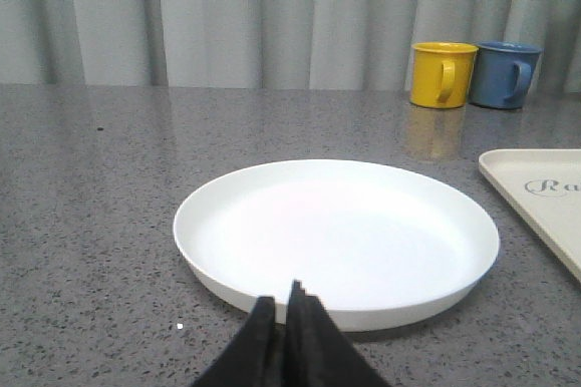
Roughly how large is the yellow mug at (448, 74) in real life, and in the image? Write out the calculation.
True size ~ 6.5 cm
Endpoints: (413, 73), (469, 76)
Apparent size = sqrt((469 - 413)**2 + (76 - 73)**2) = 56 px
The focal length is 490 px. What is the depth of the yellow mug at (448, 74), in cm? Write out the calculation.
Depth = focal length * true size / apparent size = 490 * 6.5 / 56 = 56.9 cm
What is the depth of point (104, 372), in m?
0.203
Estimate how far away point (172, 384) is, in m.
0.196
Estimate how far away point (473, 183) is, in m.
0.392
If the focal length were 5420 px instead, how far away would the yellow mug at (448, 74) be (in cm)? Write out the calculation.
Depth = focal length * true size / apparent size = 5420 * 6.5 / 56 = 629.1 cm
